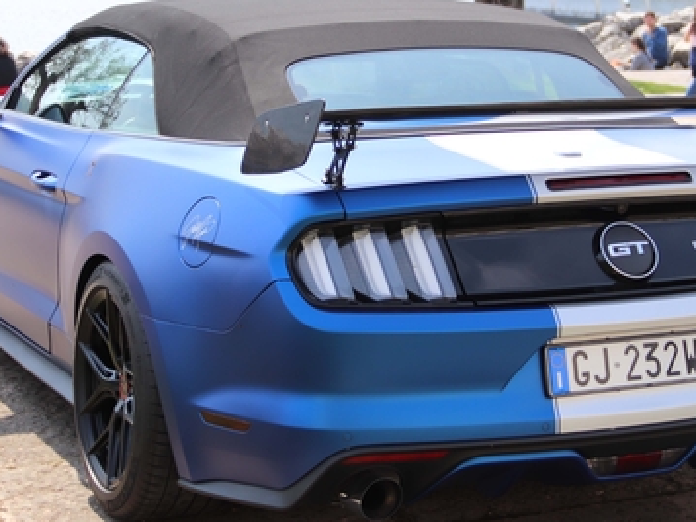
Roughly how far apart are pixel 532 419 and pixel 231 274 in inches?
30.2

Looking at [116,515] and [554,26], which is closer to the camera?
[116,515]

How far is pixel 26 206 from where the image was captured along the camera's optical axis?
4918mm

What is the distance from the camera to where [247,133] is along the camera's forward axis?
407 centimetres

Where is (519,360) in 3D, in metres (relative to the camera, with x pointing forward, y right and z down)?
(3.45, 0.39, 0.23)

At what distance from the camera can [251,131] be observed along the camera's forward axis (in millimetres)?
3765

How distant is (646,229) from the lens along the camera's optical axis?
3655mm

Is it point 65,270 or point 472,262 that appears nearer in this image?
point 472,262

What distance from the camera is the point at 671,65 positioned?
103ft

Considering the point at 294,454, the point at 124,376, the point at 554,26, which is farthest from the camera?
the point at 554,26

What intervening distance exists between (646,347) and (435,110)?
789 mm

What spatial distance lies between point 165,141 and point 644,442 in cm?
161

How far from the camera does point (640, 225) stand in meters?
3.65

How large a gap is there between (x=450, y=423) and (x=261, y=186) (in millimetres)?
712

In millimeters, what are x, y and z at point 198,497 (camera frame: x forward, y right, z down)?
(4022, -393, 622)

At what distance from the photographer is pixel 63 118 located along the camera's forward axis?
509 cm

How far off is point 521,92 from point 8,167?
70.1 inches

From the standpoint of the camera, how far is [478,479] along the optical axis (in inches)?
137

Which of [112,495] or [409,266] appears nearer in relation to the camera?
[409,266]

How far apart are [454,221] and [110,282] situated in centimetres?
103

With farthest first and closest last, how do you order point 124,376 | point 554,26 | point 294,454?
point 554,26 → point 124,376 → point 294,454

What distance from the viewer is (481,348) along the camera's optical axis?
3.42 metres

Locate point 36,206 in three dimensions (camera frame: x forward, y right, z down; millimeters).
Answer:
(4808, -986, -174)
